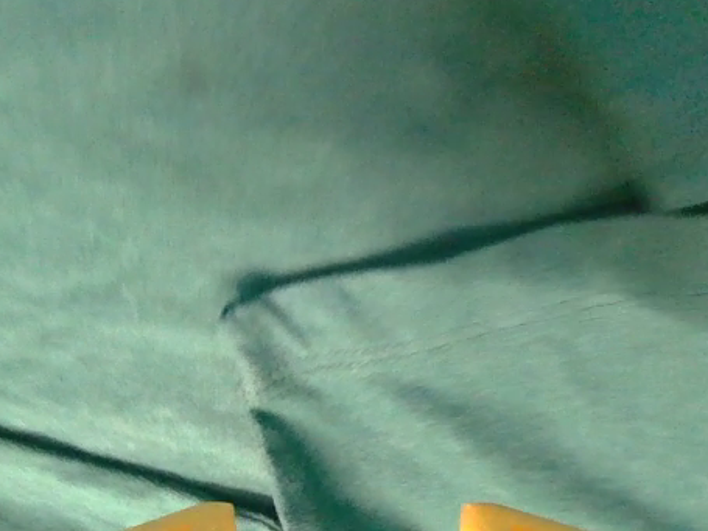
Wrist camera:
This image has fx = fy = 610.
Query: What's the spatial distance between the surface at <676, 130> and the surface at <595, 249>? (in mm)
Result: Roughly 26 millimetres in a straight line.
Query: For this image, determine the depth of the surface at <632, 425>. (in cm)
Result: Maybe 14.1 centimetres.
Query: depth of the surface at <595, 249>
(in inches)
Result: About 5.0 inches from the camera.
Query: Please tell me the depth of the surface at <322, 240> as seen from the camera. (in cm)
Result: That's 13.7 centimetres.
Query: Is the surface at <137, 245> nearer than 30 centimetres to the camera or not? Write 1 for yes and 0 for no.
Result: 1
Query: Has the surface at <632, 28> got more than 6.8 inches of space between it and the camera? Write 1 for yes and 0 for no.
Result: 0
